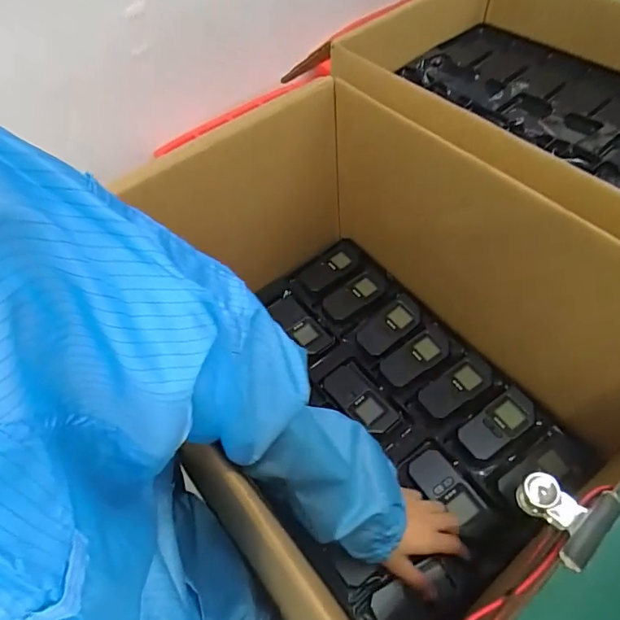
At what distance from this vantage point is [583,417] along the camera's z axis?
581 mm

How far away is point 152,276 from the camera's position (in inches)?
7.39

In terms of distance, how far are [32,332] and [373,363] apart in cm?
56.6

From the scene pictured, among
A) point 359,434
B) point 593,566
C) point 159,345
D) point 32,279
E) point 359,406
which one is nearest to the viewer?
point 32,279

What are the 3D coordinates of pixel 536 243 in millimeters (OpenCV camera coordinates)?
(271, -79, 550)

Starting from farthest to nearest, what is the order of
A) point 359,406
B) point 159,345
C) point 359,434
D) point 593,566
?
point 359,406 > point 359,434 > point 593,566 > point 159,345

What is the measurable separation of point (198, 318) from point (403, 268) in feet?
1.890

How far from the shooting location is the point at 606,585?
24.2cm

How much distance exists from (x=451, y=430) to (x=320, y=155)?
1.307 ft

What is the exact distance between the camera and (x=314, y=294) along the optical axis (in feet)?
2.461

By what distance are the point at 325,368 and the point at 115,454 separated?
46.6 cm

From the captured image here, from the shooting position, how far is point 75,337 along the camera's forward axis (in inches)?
7.13

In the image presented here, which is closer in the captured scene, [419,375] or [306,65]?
[419,375]

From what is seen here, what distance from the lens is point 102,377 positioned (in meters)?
0.198

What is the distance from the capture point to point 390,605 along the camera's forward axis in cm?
51.7

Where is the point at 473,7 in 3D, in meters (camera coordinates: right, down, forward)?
(0.293, -0.542, 0.824)

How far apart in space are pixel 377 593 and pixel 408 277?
439 mm

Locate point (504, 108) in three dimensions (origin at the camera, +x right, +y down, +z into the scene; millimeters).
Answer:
(306, -316, 722)

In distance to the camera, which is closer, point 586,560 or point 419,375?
point 586,560

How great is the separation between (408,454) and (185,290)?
49.5 centimetres

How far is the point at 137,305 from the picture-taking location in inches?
7.33

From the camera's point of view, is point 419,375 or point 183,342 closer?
point 183,342

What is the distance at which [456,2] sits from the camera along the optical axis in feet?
2.614
